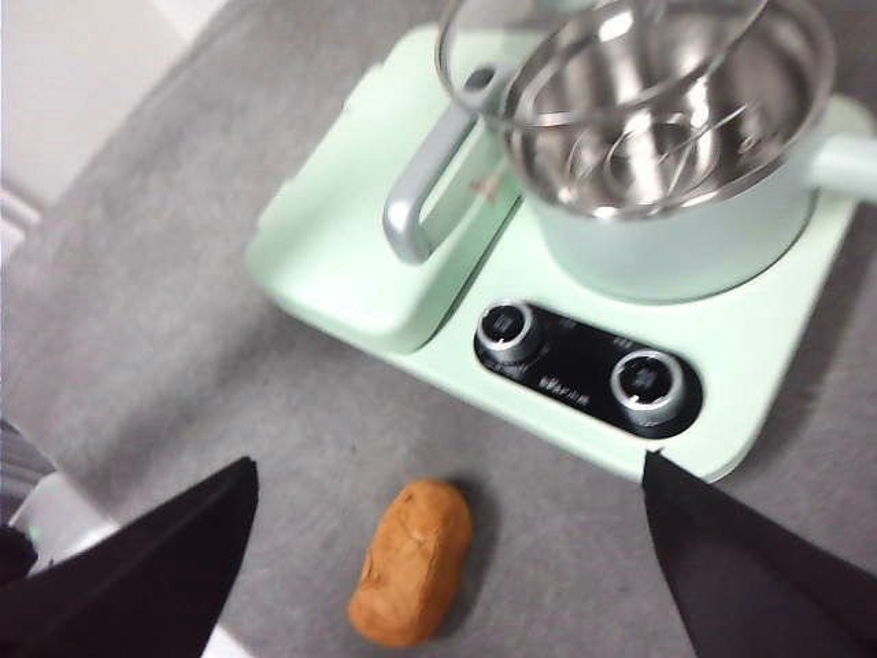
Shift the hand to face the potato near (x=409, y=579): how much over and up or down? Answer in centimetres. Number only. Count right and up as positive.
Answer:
[-2.2, -17.5]
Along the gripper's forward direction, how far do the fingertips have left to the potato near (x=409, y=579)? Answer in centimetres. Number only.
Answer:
15.7
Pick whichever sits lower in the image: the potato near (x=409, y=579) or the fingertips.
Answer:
the potato near (x=409, y=579)
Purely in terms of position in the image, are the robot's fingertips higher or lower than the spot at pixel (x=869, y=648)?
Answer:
higher
